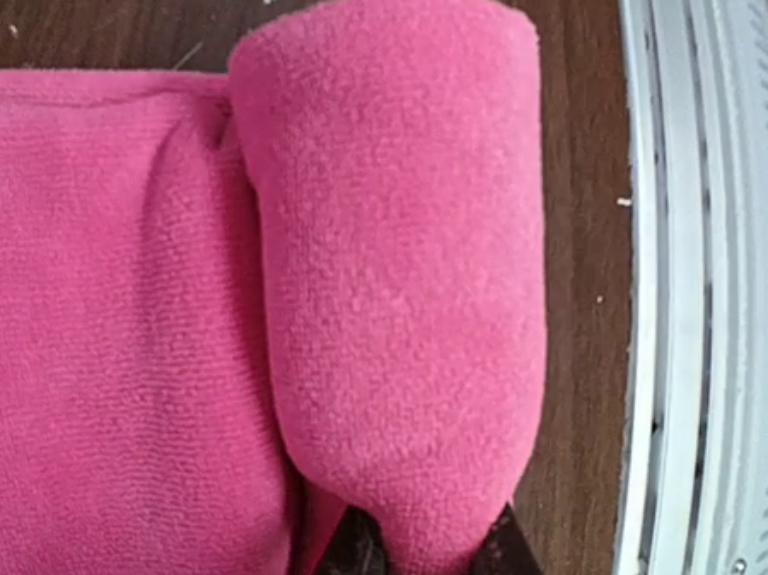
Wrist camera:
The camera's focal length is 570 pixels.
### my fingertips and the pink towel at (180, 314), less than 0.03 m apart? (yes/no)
No

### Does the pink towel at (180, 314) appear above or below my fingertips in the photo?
Above

